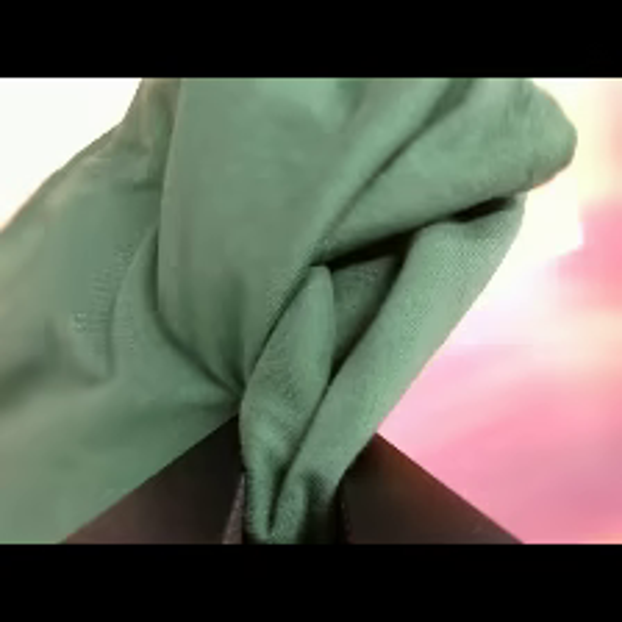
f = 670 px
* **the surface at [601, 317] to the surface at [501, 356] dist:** 2.7 inches
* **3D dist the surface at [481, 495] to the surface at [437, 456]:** 1.3 inches
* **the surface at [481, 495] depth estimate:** 14.9 inches
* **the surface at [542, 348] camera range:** 15.5 inches
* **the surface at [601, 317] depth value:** 15.8 inches
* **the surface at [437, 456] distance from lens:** 15.0 inches
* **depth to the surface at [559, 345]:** 15.6 inches
